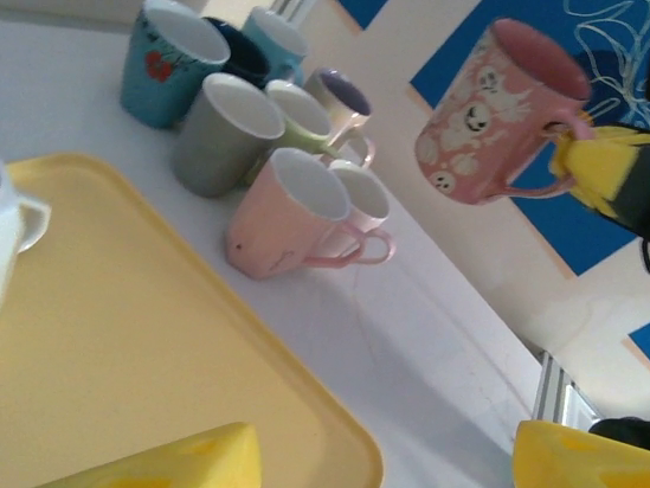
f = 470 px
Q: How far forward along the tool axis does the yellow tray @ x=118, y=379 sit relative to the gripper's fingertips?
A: Only counting the approach direction, the yellow tray @ x=118, y=379 is forward of the fingertip plane by 0.180 m.
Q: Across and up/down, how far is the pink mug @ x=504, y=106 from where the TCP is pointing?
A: The end effector points straight at the pink mug @ x=504, y=106 after shifting 0.081 m right and 0.037 m up.
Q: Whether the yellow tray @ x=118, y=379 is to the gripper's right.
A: nope
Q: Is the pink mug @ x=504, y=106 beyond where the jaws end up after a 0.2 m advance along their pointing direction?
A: yep
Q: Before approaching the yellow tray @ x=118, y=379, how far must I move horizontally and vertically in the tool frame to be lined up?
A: To center the yellow tray @ x=118, y=379 on the tool axis, the gripper moves 0.180 m left and 0.130 m down.
